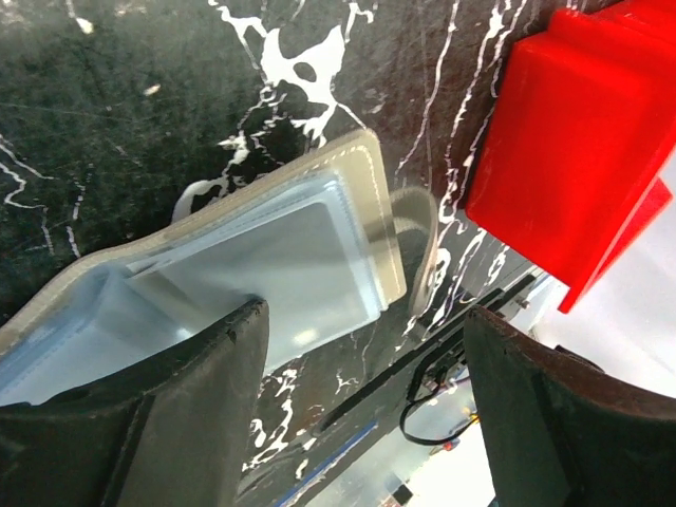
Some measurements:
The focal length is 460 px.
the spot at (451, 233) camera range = 271mm
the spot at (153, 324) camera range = 130mm
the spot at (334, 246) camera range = 139mm
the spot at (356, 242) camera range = 142mm
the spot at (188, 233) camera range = 117mm
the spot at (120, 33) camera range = 93mm
